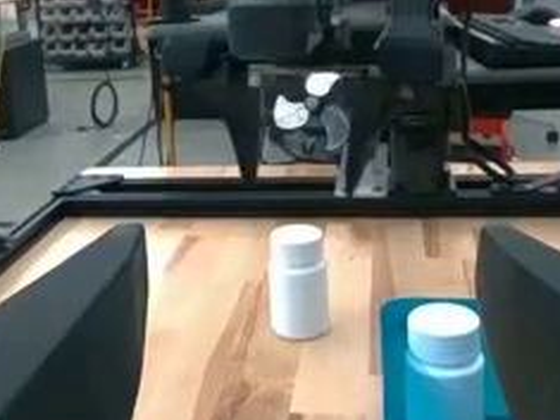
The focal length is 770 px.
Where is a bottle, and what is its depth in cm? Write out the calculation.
Pixel: (442, 378)
Edge pixels: (406, 383), (482, 383)
Size in the image = 482 - 406 = 76 px
Real size: about 3.7 cm
Depth = focal length * real size / size in the image = 770 * 3.7 / 76 = 37.5 cm
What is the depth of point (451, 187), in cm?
73.0
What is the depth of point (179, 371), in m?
0.476
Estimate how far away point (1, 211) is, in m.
2.998
